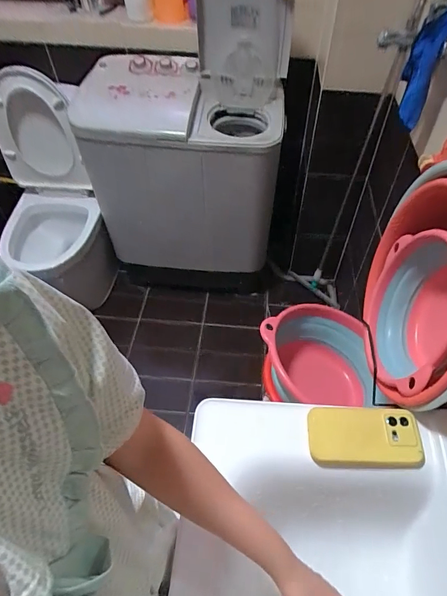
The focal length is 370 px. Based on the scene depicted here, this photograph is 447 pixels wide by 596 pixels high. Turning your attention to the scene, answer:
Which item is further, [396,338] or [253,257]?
[253,257]

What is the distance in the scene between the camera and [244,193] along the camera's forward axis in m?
1.532

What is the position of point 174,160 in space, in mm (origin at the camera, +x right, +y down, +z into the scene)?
(-170, -496, 1419)

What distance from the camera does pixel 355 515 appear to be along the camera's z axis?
1.671 ft

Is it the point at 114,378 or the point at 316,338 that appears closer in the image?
the point at 114,378

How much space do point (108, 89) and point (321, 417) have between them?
1.456 m

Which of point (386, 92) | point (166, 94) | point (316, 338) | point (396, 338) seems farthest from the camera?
point (166, 94)

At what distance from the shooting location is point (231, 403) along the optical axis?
0.585 m

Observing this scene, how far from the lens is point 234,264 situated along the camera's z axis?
1900 millimetres

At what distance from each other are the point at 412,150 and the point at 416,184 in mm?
500

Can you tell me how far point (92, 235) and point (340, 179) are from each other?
120.4 cm

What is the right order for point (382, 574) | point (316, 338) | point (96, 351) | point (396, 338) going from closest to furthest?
point (96, 351) → point (382, 574) → point (396, 338) → point (316, 338)

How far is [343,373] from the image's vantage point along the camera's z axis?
104.2cm

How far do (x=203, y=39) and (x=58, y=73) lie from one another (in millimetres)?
599

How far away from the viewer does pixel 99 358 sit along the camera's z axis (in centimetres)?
28.3

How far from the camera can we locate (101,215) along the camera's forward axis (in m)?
1.802

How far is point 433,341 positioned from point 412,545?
1.168 feet

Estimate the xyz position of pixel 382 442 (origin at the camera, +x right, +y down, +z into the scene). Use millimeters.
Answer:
(244, 222, 522)

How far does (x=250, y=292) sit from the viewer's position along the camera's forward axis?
6.481ft

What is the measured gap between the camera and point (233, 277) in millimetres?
1937

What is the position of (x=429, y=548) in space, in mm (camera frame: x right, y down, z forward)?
(289, 351, 457)

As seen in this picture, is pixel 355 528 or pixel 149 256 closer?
pixel 355 528

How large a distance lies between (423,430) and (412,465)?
0.060m
